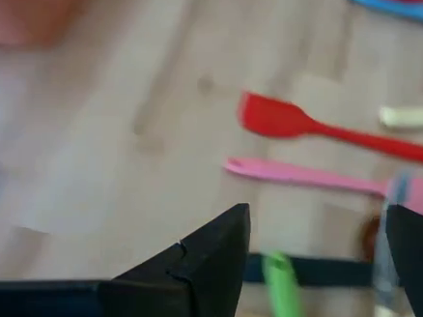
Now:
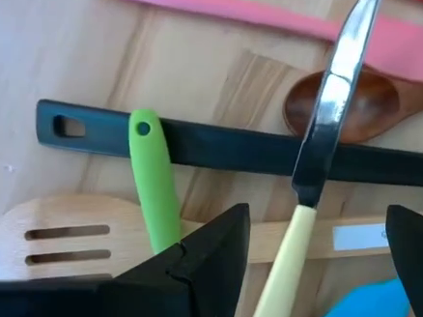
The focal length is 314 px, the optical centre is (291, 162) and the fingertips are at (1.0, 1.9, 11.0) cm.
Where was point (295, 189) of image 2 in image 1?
[375, 294]
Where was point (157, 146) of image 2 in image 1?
[289, 275]
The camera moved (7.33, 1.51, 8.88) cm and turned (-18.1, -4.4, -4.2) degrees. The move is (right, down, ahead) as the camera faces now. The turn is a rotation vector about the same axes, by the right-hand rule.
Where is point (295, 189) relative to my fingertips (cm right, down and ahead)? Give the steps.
Match in image 1: (375, 294)
Lens distortion: small
Without the rotation = (375, 294) rotated by (18.1, 4.4, 4.2) degrees = (388, 196)
Parallax in x = 388 − 295 = 93 px
Pixels from centre = 388 − 291 = 97 px
Depth = (focal length × move right − pixels from centre × move ahead) ÷ parallax = (314 × 7.33 − 97 × 8.88) ÷ 93 = (2301.62 − 861.36) ÷ 93 = 1440.26 ÷ 93 = 15.5 cm
Right of the camera = (x − centre x) × depth ÷ focal length = (295 − 291) × 15.5 ÷ 314 = 0.2 cm
Down from the camera = (y − centre y) × depth ÷ focal length = (189 − 162) × 15.5 ÷ 314 = 1.3 cm
From the fingertips = (right, down, depth) − fingertips = (0.2, 1.3, 15.5) − (1.0, 1.9, 11.0) = (-0.8, -0.6, 4.5) cm
Between the fingers? no
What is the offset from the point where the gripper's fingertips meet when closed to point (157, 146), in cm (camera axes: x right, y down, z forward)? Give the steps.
Match in image 1: (289, 275)
Lens distortion: small
Without the rotation = (289, 275) rotated by (18.1, 4.4, 4.2) degrees = (308, 172)
Parallax in x = 308 − 157 = 151 px
Pixels from centre = 308 − 291 = 17 px
Depth = (focal length × move right − pixels from centre × move ahead) ÷ parallax = (314 × 7.33 − 17 × 8.88) ÷ 151 = (2301.62 − 150.96) ÷ 151 = 2150.66 ÷ 151 = 14.2 cm
Right of the camera = (x − centre x) × depth ÷ focal length = (157 − 291) × 14.2 ÷ 314 = -6.1 cm
Down from the camera = (y − centre y) × depth ÷ focal length = (146 − 162) × 14.2 ÷ 314 = -0.7 cm
From the fingertips = (right, down, depth) − fingertips = (-6.1, -0.7, 14.2) − (1.0, 1.9, 11.0) = (-7.1, -2.6, 3.2) cm
Between the fingers? no
